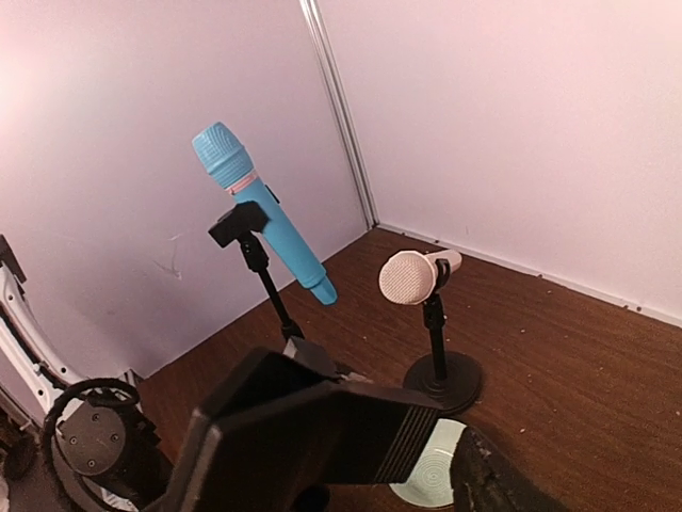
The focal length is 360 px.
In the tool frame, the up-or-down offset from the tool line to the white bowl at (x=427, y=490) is thirty centimetres down.
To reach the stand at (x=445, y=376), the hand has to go right.
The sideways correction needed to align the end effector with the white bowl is nine centimetres to the right.
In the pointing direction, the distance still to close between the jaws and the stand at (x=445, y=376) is thirty centimetres.
